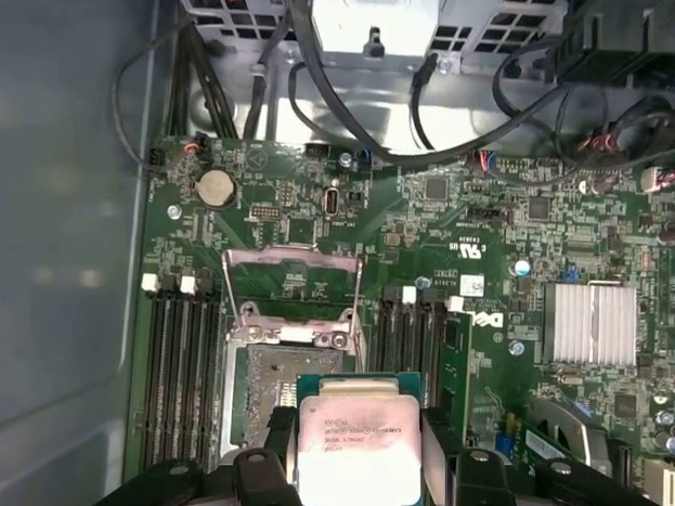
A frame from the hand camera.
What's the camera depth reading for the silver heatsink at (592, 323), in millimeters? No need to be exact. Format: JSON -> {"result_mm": 225}
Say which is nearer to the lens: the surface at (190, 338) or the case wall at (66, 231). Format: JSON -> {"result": "case wall at (66, 231)"}
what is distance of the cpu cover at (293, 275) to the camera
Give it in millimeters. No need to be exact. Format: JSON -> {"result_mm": 238}
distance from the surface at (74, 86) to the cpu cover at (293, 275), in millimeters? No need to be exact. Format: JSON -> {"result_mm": 133}
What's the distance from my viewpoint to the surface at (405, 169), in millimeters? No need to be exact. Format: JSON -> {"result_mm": 243}
